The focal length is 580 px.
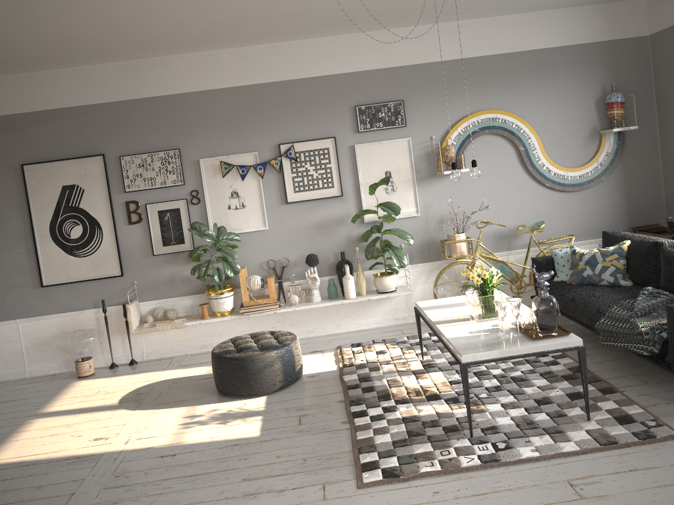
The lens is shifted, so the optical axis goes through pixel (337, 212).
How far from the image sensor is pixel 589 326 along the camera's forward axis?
4488 millimetres

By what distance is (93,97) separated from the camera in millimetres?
5757

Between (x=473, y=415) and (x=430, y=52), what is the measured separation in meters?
3.67

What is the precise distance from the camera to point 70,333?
5.61m

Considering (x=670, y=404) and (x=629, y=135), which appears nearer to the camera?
(x=670, y=404)

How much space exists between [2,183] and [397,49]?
4.15 m

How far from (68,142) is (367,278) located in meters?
3.29

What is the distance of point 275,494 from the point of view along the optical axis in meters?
3.06

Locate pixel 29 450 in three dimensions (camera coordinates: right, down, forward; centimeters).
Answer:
(-214, 165, 405)

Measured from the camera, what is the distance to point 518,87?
5.97m

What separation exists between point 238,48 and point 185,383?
10.6ft

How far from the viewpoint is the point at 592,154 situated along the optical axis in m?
6.05

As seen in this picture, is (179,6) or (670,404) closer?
(670,404)

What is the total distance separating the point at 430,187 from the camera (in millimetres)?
5984

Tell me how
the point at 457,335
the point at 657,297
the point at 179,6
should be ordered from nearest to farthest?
the point at 457,335
the point at 657,297
the point at 179,6

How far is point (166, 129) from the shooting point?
5.81 metres

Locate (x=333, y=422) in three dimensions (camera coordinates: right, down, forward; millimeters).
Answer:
(-24, 1390, 3855)

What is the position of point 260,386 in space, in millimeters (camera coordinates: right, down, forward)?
(-582, 1335, 4459)

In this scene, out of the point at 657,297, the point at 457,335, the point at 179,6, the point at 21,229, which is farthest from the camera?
the point at 21,229

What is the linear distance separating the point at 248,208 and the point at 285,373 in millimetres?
1924

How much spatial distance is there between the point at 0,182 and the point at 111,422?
285 centimetres

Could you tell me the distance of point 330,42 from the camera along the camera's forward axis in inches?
230

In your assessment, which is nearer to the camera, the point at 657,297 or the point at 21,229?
the point at 657,297
